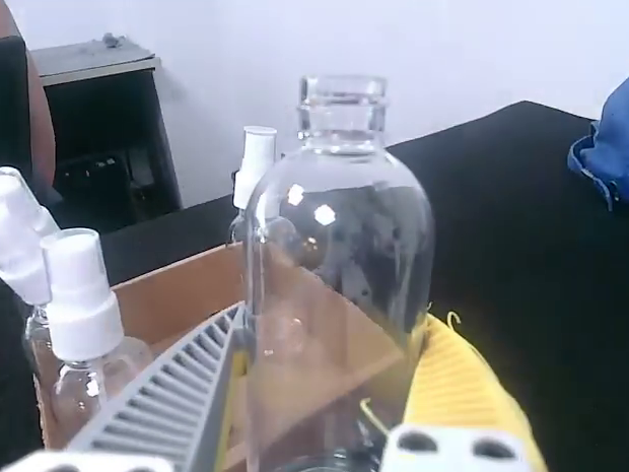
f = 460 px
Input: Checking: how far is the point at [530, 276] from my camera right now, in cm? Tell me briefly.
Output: In this image, the depth of the point at [530, 276] is roughly 38.0 cm.
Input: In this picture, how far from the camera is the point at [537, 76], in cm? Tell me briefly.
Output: From where the picture was taken, the point at [537, 76] is about 71.8 cm away.
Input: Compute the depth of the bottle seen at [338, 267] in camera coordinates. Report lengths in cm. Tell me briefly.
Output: The bottle seen at [338, 267] lies at roughly 9.8 cm from the camera.
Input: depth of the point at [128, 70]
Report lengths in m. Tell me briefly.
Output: Relative to the camera, the point at [128, 70] sits at a depth of 1.421 m.
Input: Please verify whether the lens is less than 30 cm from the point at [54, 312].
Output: yes
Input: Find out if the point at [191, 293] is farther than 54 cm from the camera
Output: no
